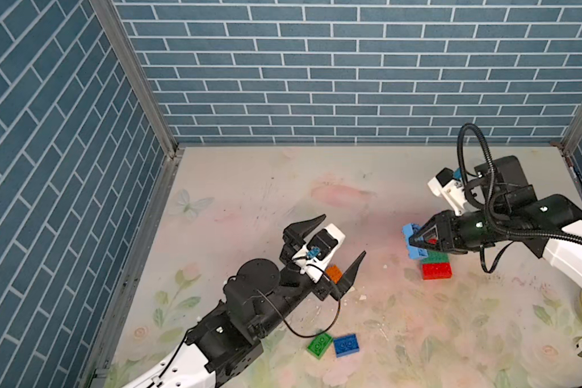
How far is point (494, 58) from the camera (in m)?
1.047
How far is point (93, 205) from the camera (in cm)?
90.2
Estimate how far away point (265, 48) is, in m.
1.026
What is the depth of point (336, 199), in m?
1.112
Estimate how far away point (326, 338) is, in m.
0.862
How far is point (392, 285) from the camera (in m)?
0.961
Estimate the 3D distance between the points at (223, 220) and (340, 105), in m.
0.439
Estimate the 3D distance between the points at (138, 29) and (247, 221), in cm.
52.3
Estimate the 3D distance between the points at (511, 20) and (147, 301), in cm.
104.7
